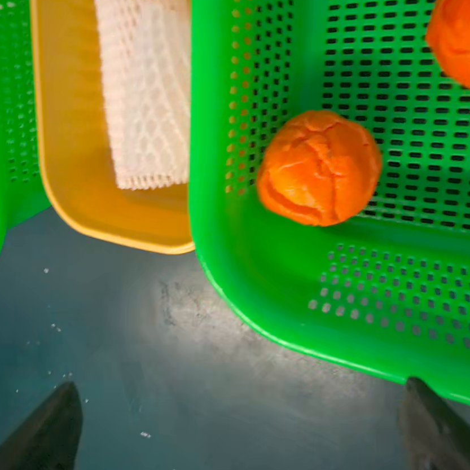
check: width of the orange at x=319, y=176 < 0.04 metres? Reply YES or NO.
NO
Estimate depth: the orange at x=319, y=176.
0.204 metres
